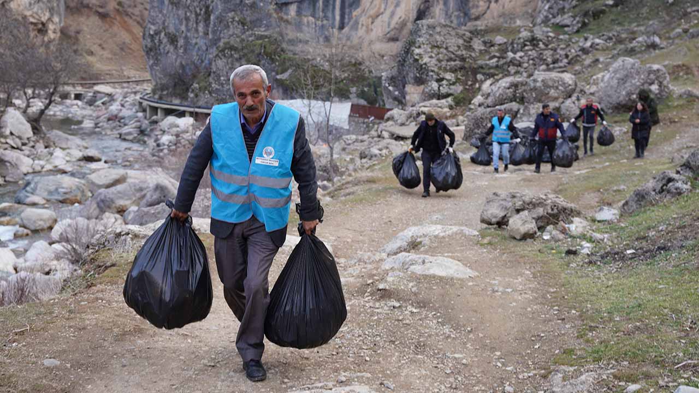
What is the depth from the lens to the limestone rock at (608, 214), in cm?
848.4
